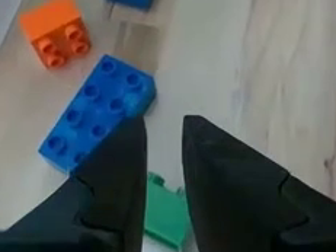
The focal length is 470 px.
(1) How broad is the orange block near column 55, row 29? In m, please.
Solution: 0.031 meters.
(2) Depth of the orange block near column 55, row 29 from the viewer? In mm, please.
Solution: 260 millimeters.
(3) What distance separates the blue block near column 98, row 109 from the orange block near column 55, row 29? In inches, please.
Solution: 2.0 inches.
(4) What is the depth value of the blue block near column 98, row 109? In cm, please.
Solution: 24.5 centimeters.
